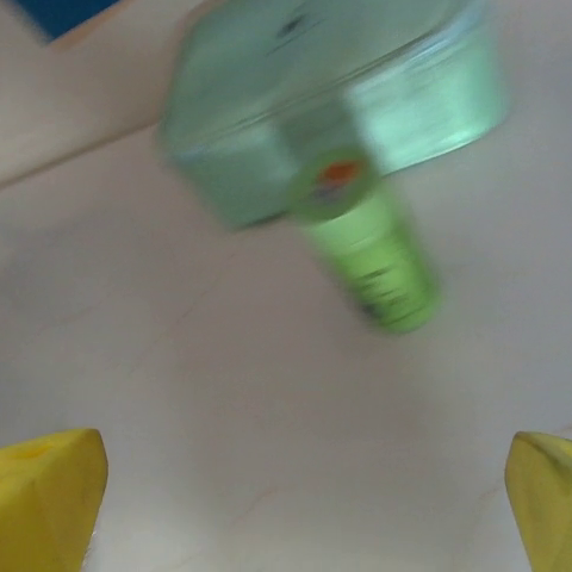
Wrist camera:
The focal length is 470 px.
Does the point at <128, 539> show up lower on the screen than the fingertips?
Yes
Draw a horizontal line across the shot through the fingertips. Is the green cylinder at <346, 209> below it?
No
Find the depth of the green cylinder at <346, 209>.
0.201 meters
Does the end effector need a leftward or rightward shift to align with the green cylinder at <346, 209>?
Right
